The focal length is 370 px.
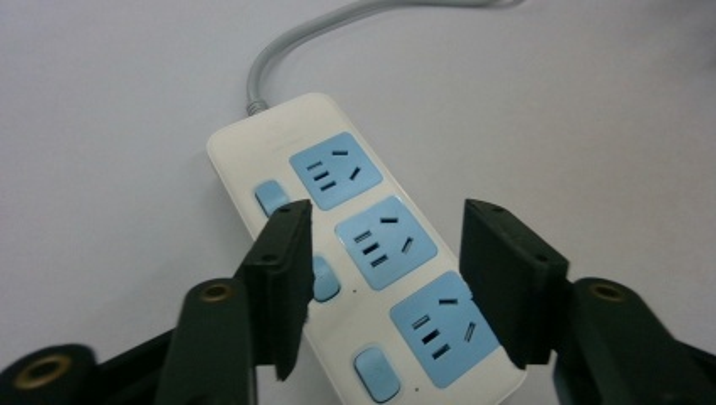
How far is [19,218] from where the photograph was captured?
181mm

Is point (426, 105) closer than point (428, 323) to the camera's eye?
No

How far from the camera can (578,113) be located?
0.804ft

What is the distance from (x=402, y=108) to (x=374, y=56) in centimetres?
5.1

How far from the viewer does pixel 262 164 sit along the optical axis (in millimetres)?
171

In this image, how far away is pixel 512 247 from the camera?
79 mm

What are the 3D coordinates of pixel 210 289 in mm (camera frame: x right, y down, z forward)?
(-28, 17, 70)

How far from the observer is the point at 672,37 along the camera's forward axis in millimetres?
291

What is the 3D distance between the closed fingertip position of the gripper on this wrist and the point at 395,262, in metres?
0.04

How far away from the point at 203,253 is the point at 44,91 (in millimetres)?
152

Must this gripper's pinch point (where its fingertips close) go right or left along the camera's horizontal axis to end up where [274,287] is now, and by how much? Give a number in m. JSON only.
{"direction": "left", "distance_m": 0.026}

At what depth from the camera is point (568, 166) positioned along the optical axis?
0.727ft

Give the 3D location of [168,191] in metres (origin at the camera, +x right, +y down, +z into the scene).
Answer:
(-0.101, -0.006, 0.194)

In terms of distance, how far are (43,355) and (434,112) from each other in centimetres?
21.9

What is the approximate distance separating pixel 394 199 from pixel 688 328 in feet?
0.53

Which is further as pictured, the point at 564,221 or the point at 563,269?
the point at 564,221

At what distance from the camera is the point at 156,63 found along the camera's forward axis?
0.24m

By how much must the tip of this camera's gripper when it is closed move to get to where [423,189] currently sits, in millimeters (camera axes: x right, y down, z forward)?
(27, -15, 93)

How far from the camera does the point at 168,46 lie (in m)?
0.24

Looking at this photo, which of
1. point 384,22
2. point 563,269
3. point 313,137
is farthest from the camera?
point 384,22

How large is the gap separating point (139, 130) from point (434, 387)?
0.20 m

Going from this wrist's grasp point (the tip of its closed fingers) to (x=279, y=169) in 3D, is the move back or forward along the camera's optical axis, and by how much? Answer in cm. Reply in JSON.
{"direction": "forward", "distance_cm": 5.7}

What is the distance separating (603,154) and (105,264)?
0.944 ft

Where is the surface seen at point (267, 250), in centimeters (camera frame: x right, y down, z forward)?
(-1.9, 1.0, 7.6)

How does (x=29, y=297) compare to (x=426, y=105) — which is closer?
(x=29, y=297)

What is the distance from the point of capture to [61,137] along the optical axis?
205mm

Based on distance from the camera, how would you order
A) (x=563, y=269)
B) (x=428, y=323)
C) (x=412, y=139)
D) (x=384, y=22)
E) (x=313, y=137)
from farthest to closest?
(x=384, y=22), (x=412, y=139), (x=313, y=137), (x=428, y=323), (x=563, y=269)
